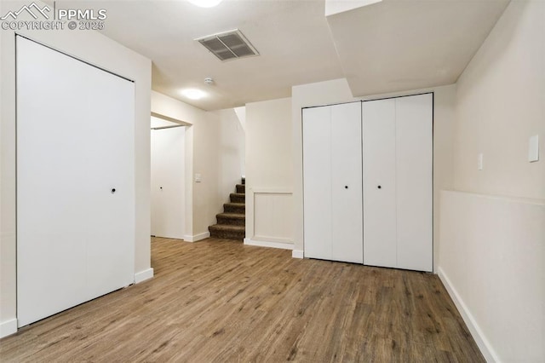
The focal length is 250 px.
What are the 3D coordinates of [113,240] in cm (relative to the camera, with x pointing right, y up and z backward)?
(-160, -60, -252)

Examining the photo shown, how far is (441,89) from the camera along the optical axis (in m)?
2.95

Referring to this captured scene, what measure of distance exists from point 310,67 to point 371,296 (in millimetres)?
2642

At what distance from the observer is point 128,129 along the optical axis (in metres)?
2.65

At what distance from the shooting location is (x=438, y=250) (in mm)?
2953

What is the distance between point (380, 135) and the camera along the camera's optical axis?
127 inches

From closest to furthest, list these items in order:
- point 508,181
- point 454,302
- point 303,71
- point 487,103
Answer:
point 508,181 < point 487,103 < point 454,302 < point 303,71

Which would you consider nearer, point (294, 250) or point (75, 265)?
point (75, 265)

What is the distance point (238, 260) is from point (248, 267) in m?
0.33

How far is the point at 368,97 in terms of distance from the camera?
10.8ft

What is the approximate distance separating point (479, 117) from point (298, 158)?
212 centimetres

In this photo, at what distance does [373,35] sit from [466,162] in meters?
1.58

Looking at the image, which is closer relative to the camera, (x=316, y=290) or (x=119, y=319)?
(x=119, y=319)

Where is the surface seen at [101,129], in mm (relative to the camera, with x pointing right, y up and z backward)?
(-1641, 495, -2406)

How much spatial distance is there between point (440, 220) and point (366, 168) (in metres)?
1.03

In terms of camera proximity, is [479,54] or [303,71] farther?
[303,71]

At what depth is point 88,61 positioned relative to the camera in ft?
7.57

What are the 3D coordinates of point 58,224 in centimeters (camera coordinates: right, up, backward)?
(-178, -36, -209)

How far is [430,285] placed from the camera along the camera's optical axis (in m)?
2.68

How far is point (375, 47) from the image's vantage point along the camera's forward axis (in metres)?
1.98

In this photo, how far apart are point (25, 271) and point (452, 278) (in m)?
3.63

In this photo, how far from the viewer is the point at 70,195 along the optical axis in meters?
2.17

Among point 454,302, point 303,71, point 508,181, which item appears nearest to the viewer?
point 508,181
